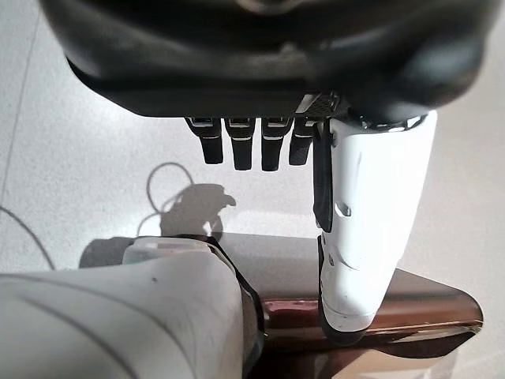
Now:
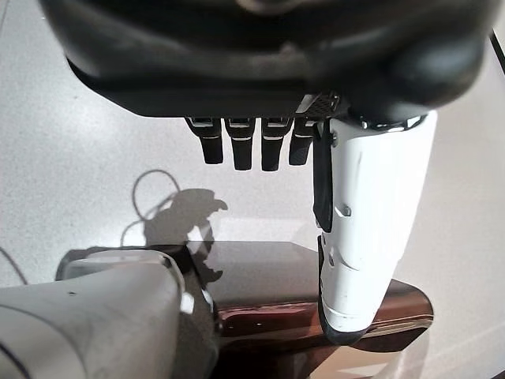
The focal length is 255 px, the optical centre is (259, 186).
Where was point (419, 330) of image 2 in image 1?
[464, 336]
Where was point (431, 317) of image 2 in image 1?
[480, 323]
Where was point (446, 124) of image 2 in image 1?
[482, 123]
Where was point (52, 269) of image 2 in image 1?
[84, 253]
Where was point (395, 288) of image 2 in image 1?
[437, 291]
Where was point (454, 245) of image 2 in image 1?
[487, 252]
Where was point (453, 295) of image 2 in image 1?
[484, 304]
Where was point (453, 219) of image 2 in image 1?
[487, 223]
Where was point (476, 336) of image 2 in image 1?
out of view
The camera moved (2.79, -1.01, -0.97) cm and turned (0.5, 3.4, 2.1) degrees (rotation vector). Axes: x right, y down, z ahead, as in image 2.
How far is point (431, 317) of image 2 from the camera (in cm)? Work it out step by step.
Same point in image 1: (480, 323)
Lens distortion: small
With the camera's turn undone = (480, 323) rotated by (-0.5, -3.4, -2.1) degrees = (460, 312)
Parallax in x = 460 - 431 = 29 px
Pixels from centre = 460 - 259 = 201 px
Depth = (focal length × move right - pixels from centre × move ahead) / parallax = (255 × 2.79 - 201 × (-0.97)) / 29 = (711.45 - (-194.97)) / 29 = 906.42 / 29 = 31.3 cm
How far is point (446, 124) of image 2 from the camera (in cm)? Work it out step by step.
Same point in image 1: (482, 123)
Lens distortion: small
With the camera's turn undone = (482, 123) rotated by (-0.5, -3.4, -2.1) degrees = (454, 121)
Parallax in x = 454 - 446 = 8 px, too small to triangulate
Depth by eye ≈ 101.8 cm
